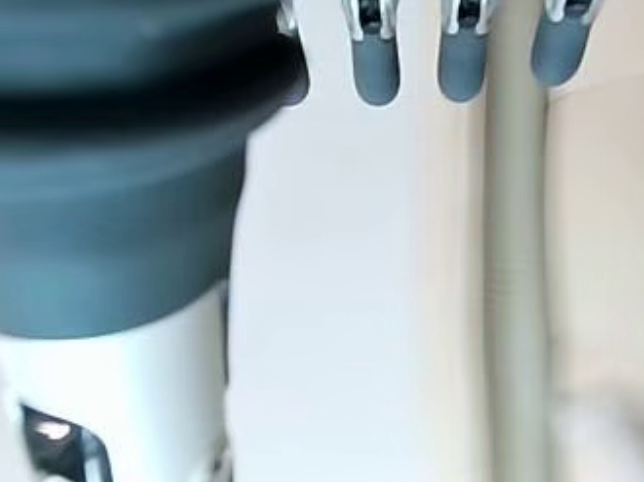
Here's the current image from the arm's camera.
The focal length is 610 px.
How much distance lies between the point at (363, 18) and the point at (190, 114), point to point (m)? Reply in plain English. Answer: Estimated: 0.099 meters.
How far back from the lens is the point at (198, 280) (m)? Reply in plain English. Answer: It's 0.058 meters away.
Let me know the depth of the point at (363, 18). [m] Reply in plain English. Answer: 0.139 meters from the camera.
